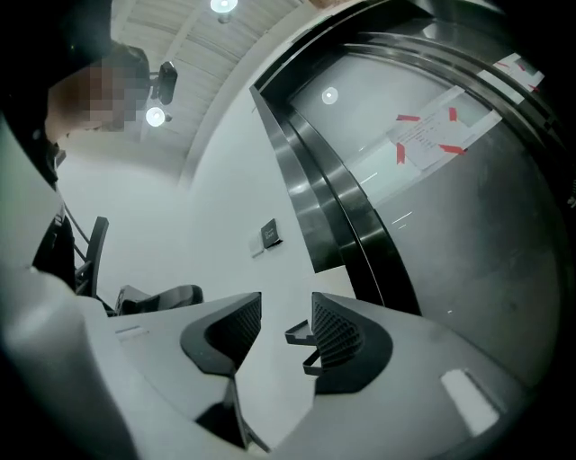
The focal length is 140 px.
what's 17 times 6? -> 17 times 6 is 102.
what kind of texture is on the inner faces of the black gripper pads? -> They have a raised, ridged grid-like texture.
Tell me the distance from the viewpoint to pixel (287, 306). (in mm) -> 401 millimetres
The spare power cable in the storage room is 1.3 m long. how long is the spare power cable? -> The spare power cable is 1.3 m long.
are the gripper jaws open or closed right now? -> Open, with a gap between them
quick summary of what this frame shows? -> A fisheye view past a two-jaw gripper shows a glass panel in a dark metal frame with taped-up paper, white walls, ceiling lights, and a person with a blurred face at the upper left.
